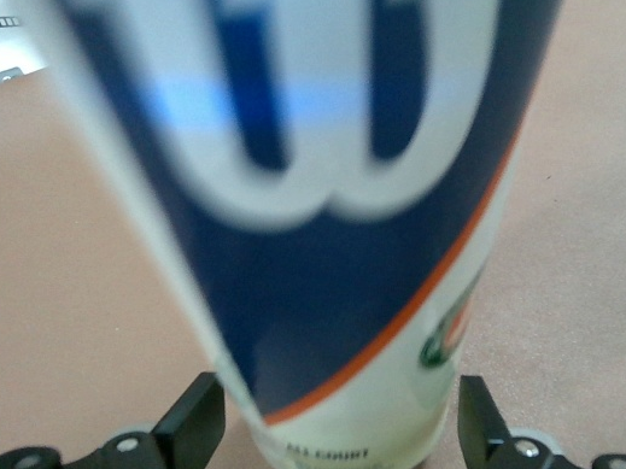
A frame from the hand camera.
distance camera the can seen at (299,107)
I need it in cm. Return JSON.
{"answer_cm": 7.8}
on the wrist cam picture how far up or down is the can seen at (299,107) from where the fingers aim
I need it in cm. Return JSON. Count down as positive.
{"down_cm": -9.0}
